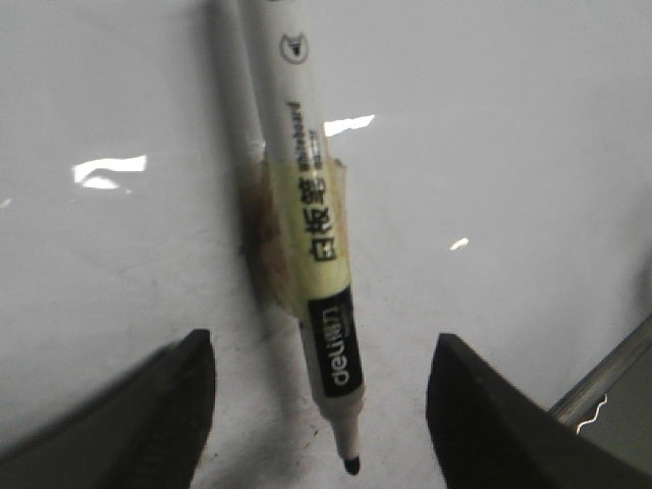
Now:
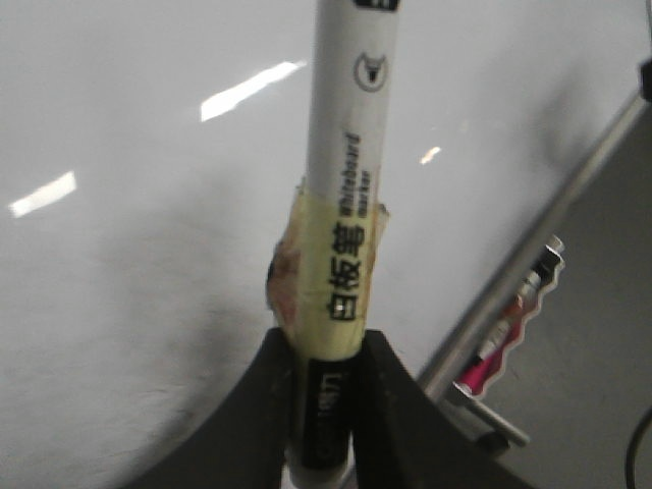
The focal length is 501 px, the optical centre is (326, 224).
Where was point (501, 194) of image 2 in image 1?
[598, 319]
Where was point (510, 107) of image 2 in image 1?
[627, 242]
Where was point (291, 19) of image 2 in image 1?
[492, 114]
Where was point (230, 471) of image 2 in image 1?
on the gripper
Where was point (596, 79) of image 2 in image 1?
out of view
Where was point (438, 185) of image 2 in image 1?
[552, 293]
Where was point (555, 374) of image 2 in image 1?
out of view
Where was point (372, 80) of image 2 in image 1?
moved
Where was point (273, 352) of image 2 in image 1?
on the gripper
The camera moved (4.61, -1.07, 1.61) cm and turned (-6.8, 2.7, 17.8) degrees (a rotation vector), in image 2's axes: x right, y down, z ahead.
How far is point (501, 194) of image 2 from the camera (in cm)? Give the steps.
Same point in image 1: (598, 319)
Lens distortion: small
Without the rotation = (598, 319) rotated by (6.8, -2.7, -17.8) degrees = (574, 177)
Disparity in x = 574 - 501 = 73 px
Pixels from centre = 574 - 326 = 248 px
Depth = (focal length × move right - pixels from centre × move ahead) / disparity = (501 × 4.61 - 248 × 1.61) / 73 = (2309.61 - 399.28) / 73 = 1910.33 / 73 = 26.2 cm
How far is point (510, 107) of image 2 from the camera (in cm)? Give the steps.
Same point in image 1: (627, 242)
Lens distortion: small
Without the rotation = (627, 242) rotated by (6.8, -2.7, -17.8) degrees = (582, 95)
Disparity in x = 582 - 510 = 72 px
Pixels from centre = 582 - 326 = 256 px
Depth = (focal length × move right - pixels from centre × move ahead) / disparity = (501 × 4.61 - 256 × 1.61) / 72 = (2309.61 - 412.16) / 72 = 1897.45 / 72 = 26.4 cm
